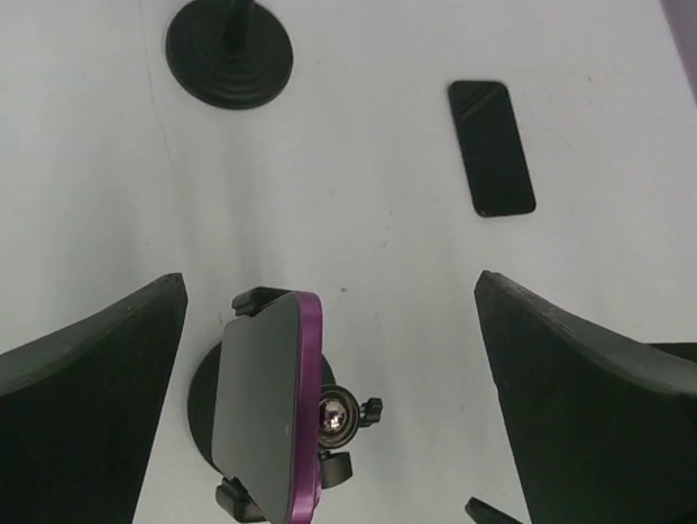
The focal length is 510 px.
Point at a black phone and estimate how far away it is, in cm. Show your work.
Position in the image: (480, 105)
Endpoints: (475, 81), (507, 214)
Apparent size = √((507 - 475)² + (214 - 81)²) = 137 px
Real size ≈ 14.6 cm
Distance = focal length · real size / apparent size = 510 · 14.6 / 137 = 54.4 cm
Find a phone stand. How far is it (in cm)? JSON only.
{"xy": [341, 416], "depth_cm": 23.0}
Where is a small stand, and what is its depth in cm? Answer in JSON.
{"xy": [229, 47], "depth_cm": 44.9}
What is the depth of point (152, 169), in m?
0.416
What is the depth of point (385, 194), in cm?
47.7
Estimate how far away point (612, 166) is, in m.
0.580
